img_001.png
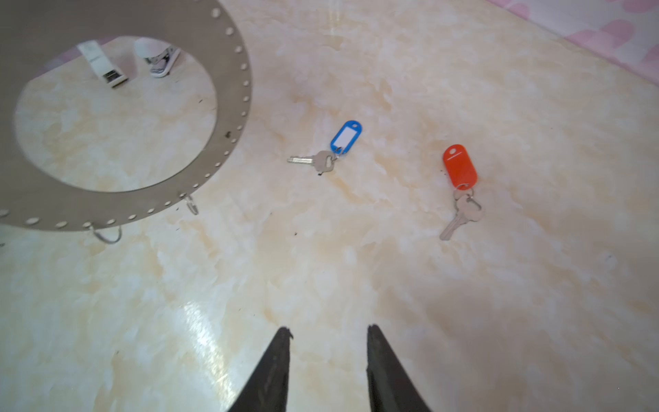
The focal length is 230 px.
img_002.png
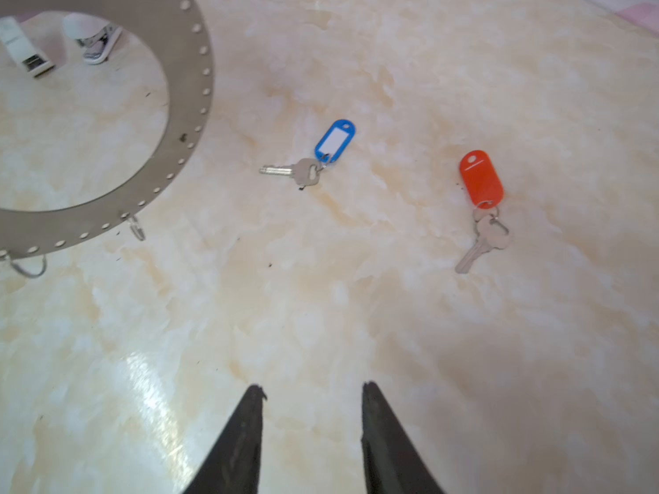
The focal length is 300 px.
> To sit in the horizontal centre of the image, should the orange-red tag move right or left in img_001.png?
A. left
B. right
A
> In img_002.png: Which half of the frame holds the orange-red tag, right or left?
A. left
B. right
B
